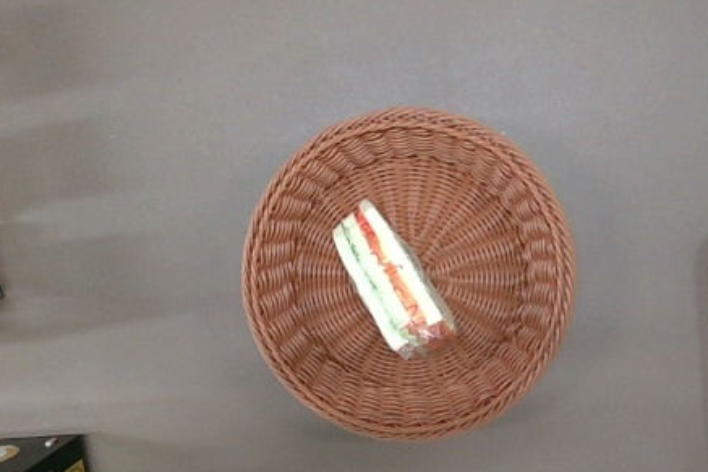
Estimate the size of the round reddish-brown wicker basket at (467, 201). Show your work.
Real span ≈ 29.2 cm
Edge pixels: (291, 392), (526, 157)
Apparent span = √((526 − 291)² + (392 − 157)²) = 332 px
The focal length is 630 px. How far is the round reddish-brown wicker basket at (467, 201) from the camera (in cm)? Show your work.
Depth = focal length × real span / apparent span = 630 × 29.2 / 332 = 55.4 cm
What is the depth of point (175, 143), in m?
0.589
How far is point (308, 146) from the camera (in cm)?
53.1
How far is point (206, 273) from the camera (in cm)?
60.8
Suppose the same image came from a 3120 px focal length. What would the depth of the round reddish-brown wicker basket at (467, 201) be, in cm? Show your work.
Depth = focal length × real span / apparent span = 3120 × 29.2 / 332 = 274.4 cm
